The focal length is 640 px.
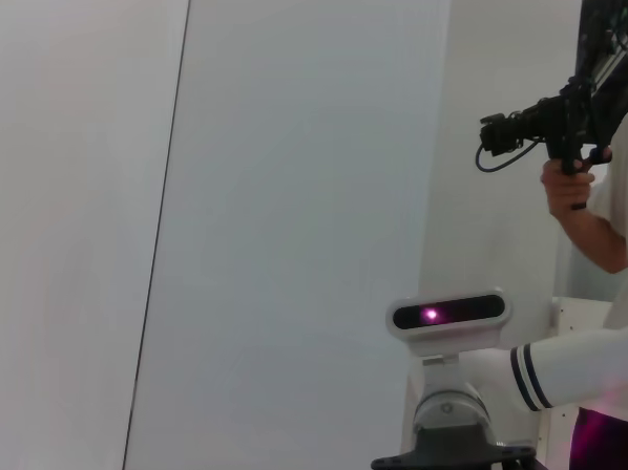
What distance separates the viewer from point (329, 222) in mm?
925

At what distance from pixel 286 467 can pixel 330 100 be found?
1.738 ft

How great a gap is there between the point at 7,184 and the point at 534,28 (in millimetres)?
1821

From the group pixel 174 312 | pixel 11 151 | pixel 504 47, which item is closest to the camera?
pixel 11 151

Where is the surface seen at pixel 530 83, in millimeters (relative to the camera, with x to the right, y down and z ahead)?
(670, -470, 2003)

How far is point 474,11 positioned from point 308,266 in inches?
57.50

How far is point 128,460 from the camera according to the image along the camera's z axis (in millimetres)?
894

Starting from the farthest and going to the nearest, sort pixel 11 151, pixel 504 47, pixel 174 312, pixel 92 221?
1. pixel 504 47
2. pixel 174 312
3. pixel 92 221
4. pixel 11 151

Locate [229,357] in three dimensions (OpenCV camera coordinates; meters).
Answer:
(-0.119, 0.173, 0.902)

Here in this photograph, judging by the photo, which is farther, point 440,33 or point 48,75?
point 440,33

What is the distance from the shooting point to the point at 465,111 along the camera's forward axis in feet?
6.58

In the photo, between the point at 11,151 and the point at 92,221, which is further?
the point at 92,221

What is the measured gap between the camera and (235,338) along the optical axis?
90.6cm

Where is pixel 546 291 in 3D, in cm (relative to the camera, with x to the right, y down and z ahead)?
(68.1, 16.5, 188.7)

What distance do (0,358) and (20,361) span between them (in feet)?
0.12

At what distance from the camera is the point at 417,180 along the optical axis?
0.93 metres

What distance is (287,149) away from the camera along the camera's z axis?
37.46 inches

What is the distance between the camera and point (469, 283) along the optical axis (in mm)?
1886

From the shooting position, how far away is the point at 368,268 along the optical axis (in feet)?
2.98

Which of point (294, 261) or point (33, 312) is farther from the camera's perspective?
point (294, 261)

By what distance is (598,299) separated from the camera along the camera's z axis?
74.56 inches

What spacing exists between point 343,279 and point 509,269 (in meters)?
1.14

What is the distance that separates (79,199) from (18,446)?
272 mm
